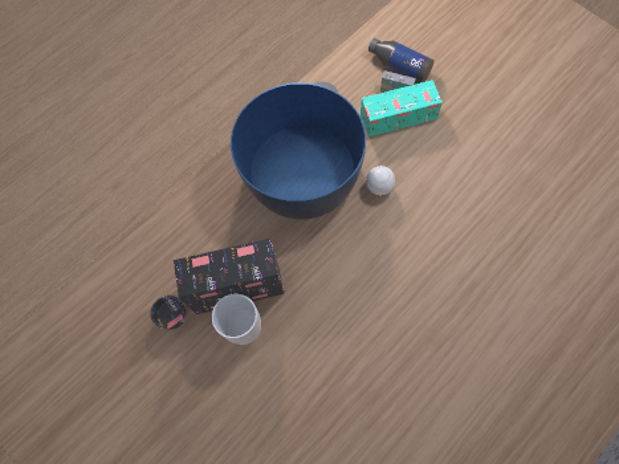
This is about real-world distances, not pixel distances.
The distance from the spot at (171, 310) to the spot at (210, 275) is 5.9in.
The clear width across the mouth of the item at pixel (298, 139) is 9.5in.
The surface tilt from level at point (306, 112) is 79°.
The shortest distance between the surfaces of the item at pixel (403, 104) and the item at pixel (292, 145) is 1.4in.
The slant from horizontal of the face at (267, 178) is 0°.
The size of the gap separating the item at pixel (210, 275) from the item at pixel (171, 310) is 0.6in.
